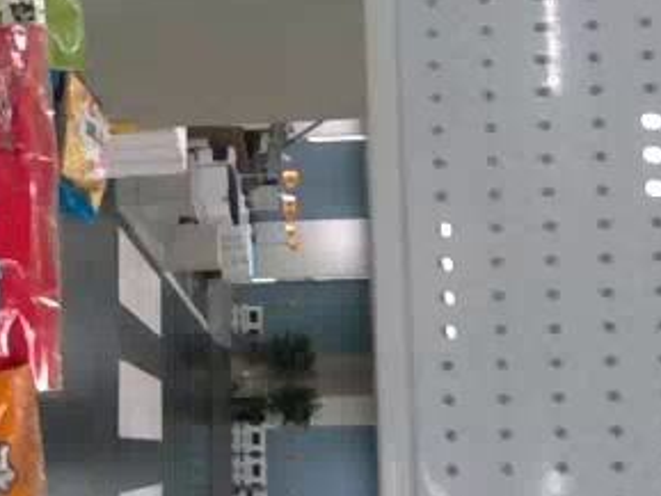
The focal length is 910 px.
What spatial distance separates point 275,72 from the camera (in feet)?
7.271

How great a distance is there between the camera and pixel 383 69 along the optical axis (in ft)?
1.472

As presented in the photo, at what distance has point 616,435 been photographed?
425 mm

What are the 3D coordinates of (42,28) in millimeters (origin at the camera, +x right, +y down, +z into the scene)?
(-143, -110, 440)

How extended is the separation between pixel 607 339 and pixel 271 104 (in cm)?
205.4

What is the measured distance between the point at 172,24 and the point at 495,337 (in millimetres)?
1634

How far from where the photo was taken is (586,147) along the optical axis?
447 mm

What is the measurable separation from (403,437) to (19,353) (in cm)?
18.1

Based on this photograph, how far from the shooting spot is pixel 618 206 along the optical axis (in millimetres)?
443

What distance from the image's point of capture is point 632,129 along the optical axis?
45.0 cm

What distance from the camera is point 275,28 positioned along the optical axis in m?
1.991

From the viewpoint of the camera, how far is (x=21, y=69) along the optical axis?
423mm

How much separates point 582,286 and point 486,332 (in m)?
0.049

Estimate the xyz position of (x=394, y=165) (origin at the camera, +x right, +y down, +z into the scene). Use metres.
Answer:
(0.029, -0.039, 0.441)

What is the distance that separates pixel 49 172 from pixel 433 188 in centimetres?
18.2

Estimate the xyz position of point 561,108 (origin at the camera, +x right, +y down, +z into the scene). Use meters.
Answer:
(0.108, -0.065, 0.450)

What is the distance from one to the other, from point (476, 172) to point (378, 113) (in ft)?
0.179

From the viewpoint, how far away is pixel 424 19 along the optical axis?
45.4 centimetres
